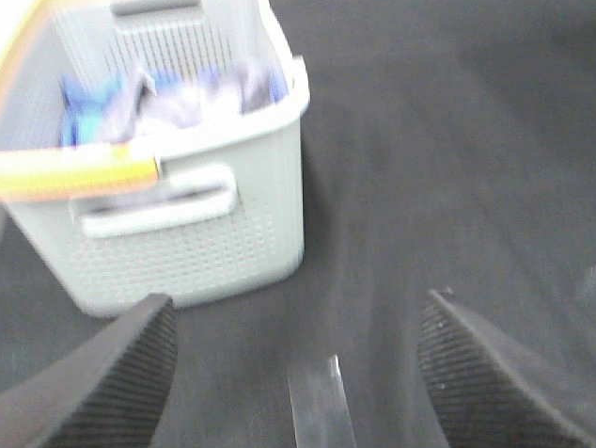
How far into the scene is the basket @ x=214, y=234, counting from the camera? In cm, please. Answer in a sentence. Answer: In this image, the depth of the basket @ x=214, y=234 is roughly 38.4 centimetres.
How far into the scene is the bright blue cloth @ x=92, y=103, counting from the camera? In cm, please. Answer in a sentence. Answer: In this image, the depth of the bright blue cloth @ x=92, y=103 is roughly 54.1 centimetres.
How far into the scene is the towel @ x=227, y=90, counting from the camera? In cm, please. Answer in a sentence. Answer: In this image, the depth of the towel @ x=227, y=90 is roughly 53.6 centimetres.
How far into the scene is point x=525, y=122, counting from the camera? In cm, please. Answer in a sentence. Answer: In this image, the depth of point x=525, y=122 is roughly 62.0 centimetres.
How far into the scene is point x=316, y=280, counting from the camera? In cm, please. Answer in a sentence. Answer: In this image, the depth of point x=316, y=280 is roughly 46.6 centimetres.
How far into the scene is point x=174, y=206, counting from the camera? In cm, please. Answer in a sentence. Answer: In this image, the depth of point x=174, y=206 is roughly 35.5 centimetres.
